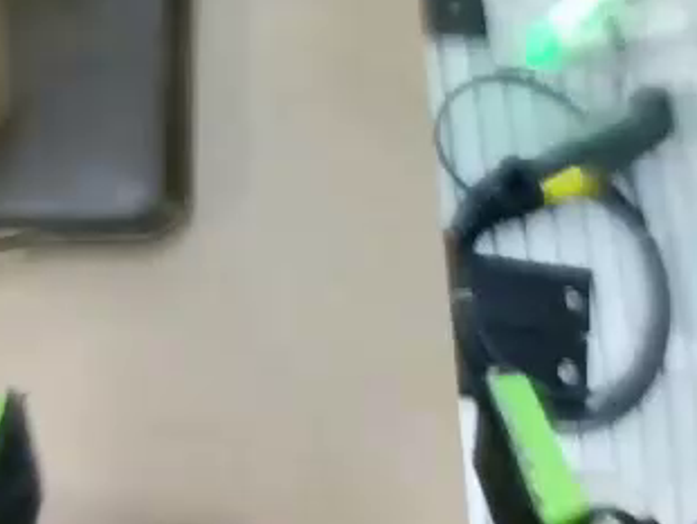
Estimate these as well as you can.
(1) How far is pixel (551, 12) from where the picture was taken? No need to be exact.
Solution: roughly 73 centimetres
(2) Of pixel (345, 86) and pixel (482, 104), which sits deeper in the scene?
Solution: pixel (482, 104)
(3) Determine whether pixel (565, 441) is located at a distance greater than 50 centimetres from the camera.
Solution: yes
